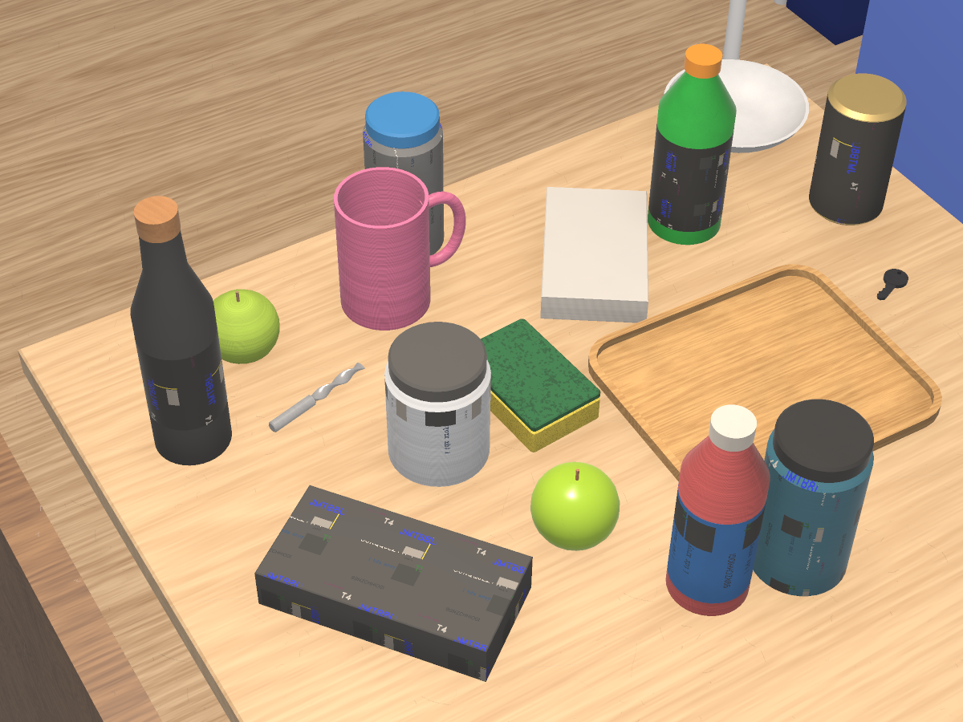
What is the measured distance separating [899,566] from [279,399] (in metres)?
0.494

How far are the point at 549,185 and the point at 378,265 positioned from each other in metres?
0.248

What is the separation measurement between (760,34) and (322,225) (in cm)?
96.9

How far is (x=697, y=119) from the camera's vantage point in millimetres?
1421

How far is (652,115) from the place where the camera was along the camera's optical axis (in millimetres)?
1642

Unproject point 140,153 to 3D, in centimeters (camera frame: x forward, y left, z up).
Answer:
(301.2, 59.2, 36.1)

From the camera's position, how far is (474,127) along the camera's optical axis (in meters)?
3.070

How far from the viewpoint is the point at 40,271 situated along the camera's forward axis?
9.179 feet

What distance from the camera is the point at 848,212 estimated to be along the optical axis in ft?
4.975

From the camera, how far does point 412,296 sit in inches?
55.85

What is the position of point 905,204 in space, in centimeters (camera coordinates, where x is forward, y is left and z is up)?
(155.3, -38.0, 14.1)

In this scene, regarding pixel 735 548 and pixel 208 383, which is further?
pixel 208 383

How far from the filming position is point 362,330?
1.434m

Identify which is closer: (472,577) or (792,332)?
(472,577)

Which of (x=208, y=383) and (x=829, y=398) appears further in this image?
(x=829, y=398)

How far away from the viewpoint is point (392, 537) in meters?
1.233

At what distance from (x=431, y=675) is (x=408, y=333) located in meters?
0.251
